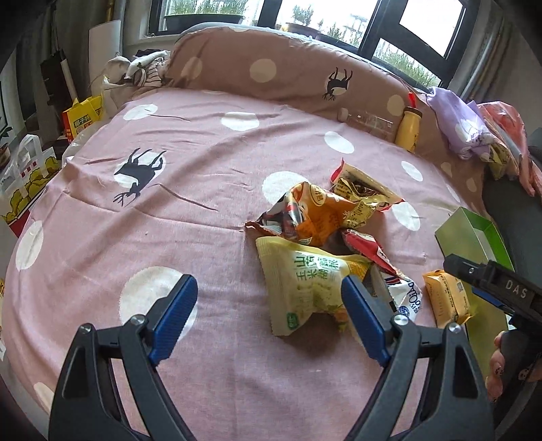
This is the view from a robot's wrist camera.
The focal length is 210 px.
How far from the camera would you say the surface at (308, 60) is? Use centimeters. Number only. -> 41.8
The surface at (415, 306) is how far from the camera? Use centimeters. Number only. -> 13.5
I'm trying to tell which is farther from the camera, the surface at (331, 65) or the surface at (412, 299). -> surface at (331, 65)
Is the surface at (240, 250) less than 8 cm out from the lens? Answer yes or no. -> no
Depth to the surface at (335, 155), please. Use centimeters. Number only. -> 34.0
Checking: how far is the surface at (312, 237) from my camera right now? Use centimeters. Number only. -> 17.2
